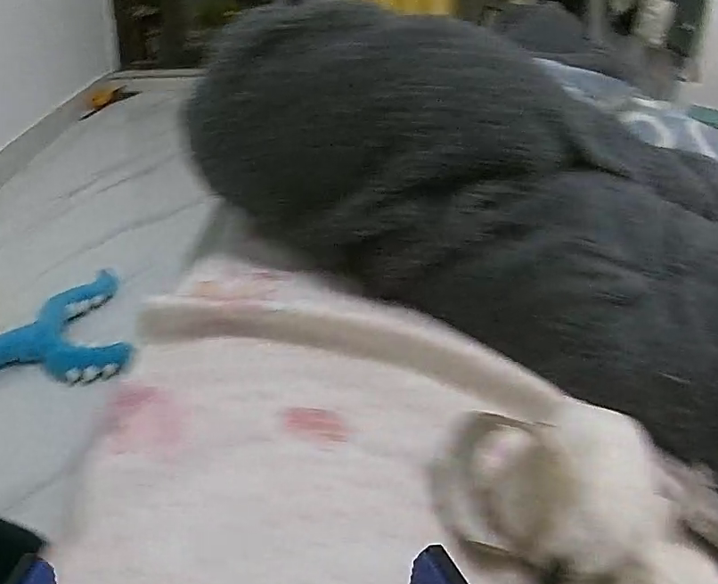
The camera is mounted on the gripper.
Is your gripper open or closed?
Your gripper is open, with its two blue tips wide apart.

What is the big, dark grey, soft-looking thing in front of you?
A bunched-up blanket

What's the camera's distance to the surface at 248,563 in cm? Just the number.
16.8

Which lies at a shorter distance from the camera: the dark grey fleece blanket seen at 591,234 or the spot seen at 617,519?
spot seen at 617,519

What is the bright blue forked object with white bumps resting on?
It is resting on the pale floor.

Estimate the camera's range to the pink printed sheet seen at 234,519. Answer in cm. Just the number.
18.2

